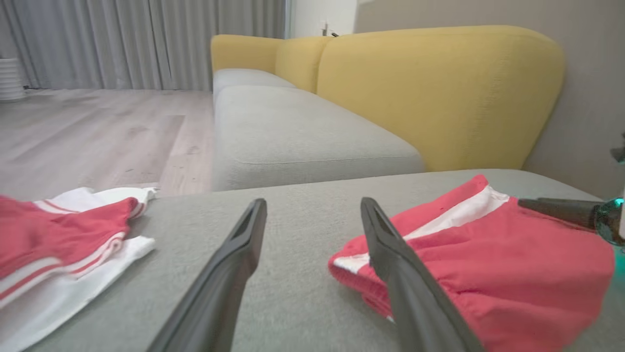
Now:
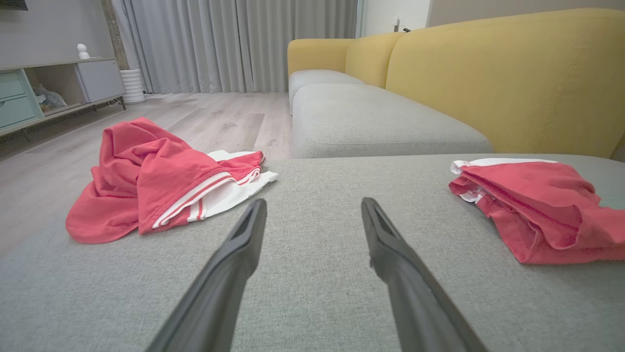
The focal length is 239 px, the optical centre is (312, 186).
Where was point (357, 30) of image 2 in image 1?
[286, 27]
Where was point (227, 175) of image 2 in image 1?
[49, 264]
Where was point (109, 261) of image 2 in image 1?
out of view
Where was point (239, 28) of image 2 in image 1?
[152, 16]
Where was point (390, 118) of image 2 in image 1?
[322, 130]
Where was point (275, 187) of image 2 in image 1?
[149, 265]
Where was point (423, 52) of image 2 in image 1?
[352, 58]
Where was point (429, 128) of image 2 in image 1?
[364, 142]
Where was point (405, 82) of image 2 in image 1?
[336, 88]
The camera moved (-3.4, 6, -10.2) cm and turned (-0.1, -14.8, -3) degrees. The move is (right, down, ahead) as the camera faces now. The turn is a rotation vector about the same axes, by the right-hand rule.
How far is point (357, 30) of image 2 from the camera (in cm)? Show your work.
Same point in image 1: (286, 27)
Lens distortion: small
Corrected for the turn = (286, 27) rotated by (0.1, 14.8, 3) degrees = (357, 25)
Disparity in y = 25 - 30 = -5 px, too small to triangulate
Depth ≈ 311.1 cm
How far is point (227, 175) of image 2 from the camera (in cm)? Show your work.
Same point in image 1: (49, 264)
Lens distortion: too large to triangulate
Depth ≈ 29.6 cm
